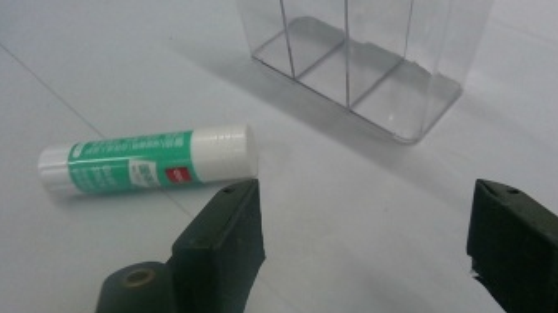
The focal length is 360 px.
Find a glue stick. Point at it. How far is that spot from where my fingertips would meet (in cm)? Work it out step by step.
Where the fingertips would meet: at (362, 206), depth ~ 11.2 cm
Glue stick: at (201, 156), depth ~ 16.4 cm
Forward = object depth - fingertip depth = 16.4 - 11.2 = 5.2 cm
Right of the fingertips ~ -6.9 cm
Down from the fingertips ~ -2.0 cm
Distance = sqrt(forward**2 + right**2 + down**2) = sqrt(5.2**2 + (-6.9)**2 + (-2.0)**2) = 8.9 cm
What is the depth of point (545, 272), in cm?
7.1
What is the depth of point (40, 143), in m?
0.203
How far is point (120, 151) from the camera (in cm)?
16.4
